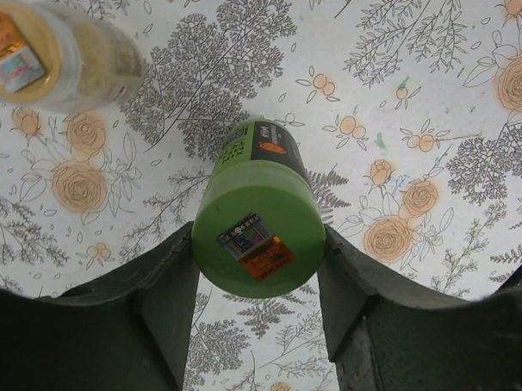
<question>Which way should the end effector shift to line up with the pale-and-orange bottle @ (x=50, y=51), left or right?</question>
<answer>Left</answer>
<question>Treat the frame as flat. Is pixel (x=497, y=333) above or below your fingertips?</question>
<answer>Below</answer>
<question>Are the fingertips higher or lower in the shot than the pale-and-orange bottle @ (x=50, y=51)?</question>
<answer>Lower</answer>
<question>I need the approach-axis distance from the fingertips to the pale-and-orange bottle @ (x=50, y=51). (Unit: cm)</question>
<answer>4.1 centimetres</answer>
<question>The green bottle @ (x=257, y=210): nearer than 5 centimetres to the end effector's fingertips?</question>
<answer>Yes</answer>
